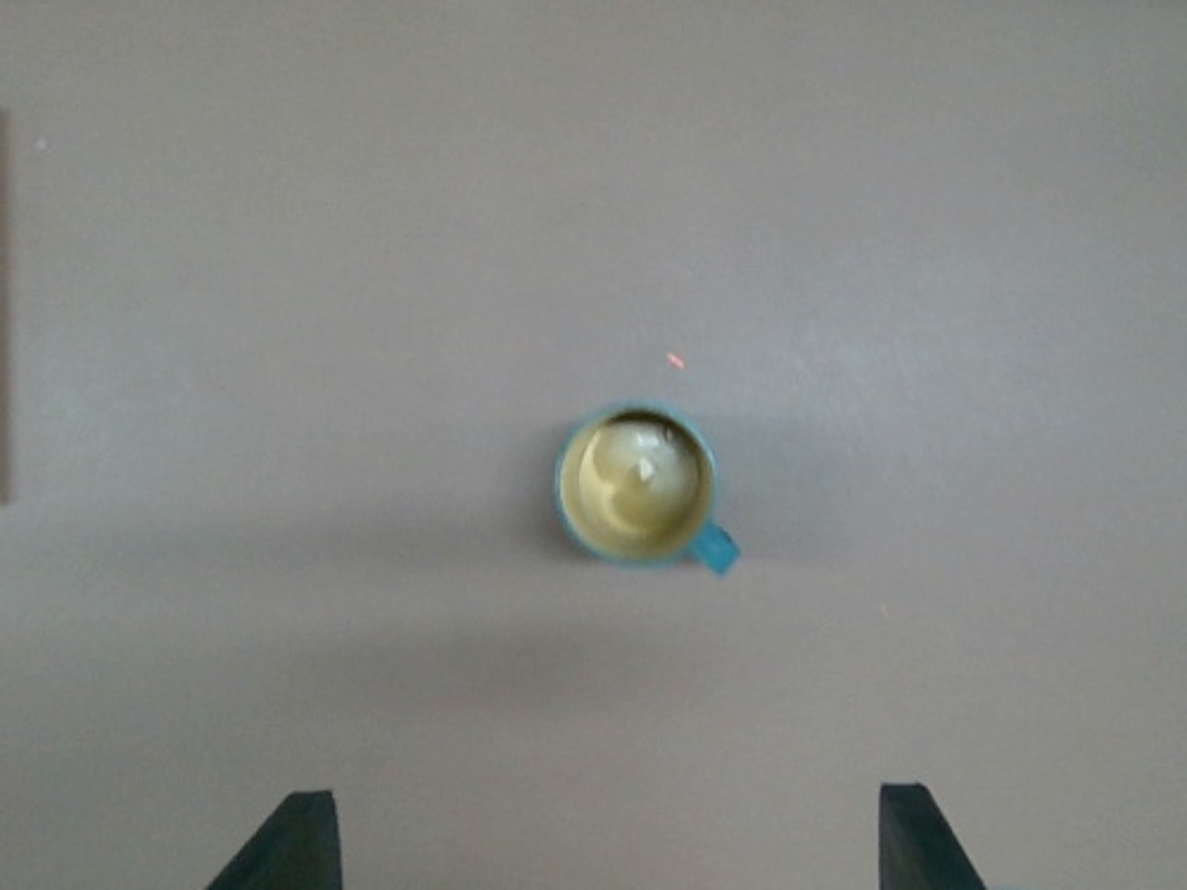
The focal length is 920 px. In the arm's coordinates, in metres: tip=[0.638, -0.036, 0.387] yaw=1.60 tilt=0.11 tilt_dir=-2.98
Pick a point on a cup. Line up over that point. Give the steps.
Cup: at (635, 471)
Spot straight below the gripper: (657, 564)
Gap right in the picture: about -0.012 m
Gap up in the picture: about 0.056 m
Picture right, in the arm's axes = (cos(yaw), sin(yaw)) = (cos(1.60), sin(1.60)) = (-0.029, 1.000)
Picture up, in the arm's axes = (-sin(yaw), cos(yaw)) = (-1.000, -0.029)
Move = gap right * picture right + gap up * picture up = -0.012 * (-0.029, 1.000) + 0.056 * (-1.000, -0.029) = (-0.056, -0.014) m
Goal = tip + move = (0.638, -0.036) + (-0.056, -0.014) = (0.582, -0.050) m
Distance to move = sqrt((-0.056)^2 + (-0.014)^2) = 0.058 m
Lined up before the move (within 0.02 m)? 0.058 >= 0.02, so no
